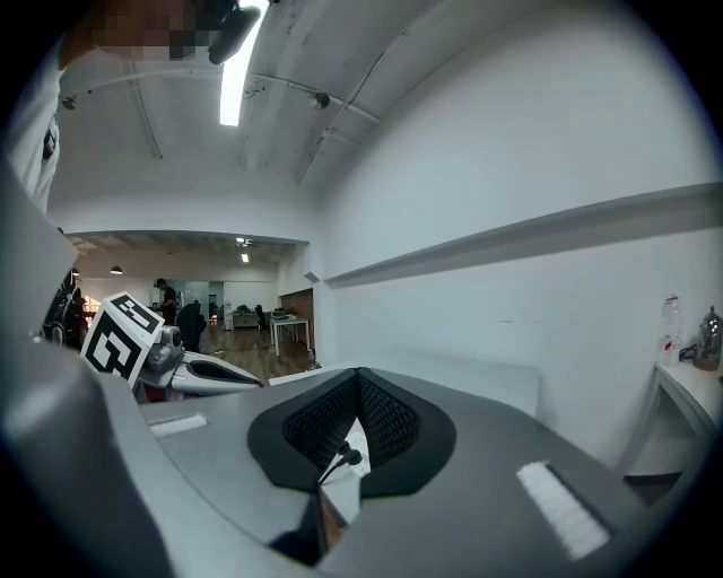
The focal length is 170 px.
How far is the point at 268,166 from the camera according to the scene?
2252mm

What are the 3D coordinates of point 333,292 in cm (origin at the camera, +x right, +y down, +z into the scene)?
(-46.7, 10.2, 272.3)

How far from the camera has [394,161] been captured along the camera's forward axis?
4.329ft

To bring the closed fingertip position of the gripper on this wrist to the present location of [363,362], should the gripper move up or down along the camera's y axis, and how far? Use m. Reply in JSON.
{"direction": "down", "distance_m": 0.454}

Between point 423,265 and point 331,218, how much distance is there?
5.593 ft

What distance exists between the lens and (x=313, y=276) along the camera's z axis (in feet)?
9.002

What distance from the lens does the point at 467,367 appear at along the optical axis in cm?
80.6

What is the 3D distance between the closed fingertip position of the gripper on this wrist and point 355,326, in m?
2.105

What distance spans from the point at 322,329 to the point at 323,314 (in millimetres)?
242

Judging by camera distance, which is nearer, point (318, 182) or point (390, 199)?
point (390, 199)

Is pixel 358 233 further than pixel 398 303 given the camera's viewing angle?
Yes

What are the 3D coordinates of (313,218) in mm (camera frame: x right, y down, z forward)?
(-847, -1180, 2756)

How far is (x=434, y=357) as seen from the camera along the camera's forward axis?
3.458 ft

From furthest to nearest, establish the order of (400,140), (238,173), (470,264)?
1. (238,173)
2. (400,140)
3. (470,264)

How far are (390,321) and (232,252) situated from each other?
625.4 cm

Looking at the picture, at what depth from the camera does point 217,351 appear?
10.561 feet

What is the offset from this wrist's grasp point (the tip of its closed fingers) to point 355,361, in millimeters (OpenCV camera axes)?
(-43, 460, 996)

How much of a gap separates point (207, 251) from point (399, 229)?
6700 mm

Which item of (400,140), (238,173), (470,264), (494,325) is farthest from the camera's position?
(238,173)

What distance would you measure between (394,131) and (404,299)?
1624 millimetres

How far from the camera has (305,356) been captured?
3.510 m

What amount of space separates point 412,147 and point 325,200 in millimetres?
1840

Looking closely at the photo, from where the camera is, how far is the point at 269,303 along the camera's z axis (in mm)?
5712

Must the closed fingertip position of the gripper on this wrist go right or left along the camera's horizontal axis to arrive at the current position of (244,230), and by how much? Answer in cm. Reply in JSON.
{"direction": "left", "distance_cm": 173.8}

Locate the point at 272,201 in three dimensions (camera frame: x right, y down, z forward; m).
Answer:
(-1.447, -1.376, 2.389)

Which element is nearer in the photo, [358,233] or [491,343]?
[491,343]

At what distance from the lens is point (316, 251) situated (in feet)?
9.019
